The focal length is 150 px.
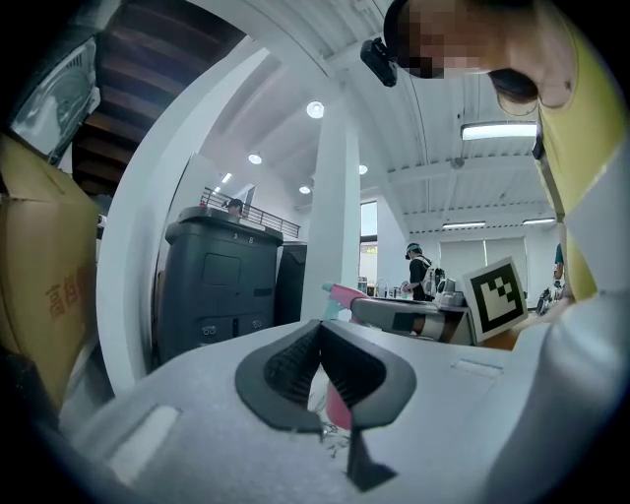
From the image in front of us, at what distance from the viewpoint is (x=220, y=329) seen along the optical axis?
511mm

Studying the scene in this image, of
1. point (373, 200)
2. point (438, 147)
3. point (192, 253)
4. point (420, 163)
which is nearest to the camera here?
point (192, 253)

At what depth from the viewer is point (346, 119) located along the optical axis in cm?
89.0

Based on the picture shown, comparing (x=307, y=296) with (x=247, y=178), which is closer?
(x=307, y=296)

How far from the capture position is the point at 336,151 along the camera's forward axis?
34.03 inches

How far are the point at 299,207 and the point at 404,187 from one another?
5.90 m

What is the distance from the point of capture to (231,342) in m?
0.07

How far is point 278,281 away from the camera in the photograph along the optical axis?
1081mm

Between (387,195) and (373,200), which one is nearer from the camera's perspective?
(387,195)

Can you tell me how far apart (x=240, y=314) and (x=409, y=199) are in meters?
3.68

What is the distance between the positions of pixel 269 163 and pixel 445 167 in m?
6.01

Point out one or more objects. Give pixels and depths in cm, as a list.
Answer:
- pink bottle (341, 293): 20.3 cm

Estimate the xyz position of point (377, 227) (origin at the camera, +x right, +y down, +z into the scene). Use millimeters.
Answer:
(2397, -859, 5539)

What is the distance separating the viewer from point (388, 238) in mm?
5231

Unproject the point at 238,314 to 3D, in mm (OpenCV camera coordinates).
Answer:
(-344, 288, 587)

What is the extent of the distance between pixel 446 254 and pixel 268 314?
6.19 metres

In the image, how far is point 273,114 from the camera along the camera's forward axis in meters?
3.41

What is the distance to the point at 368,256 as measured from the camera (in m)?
5.65
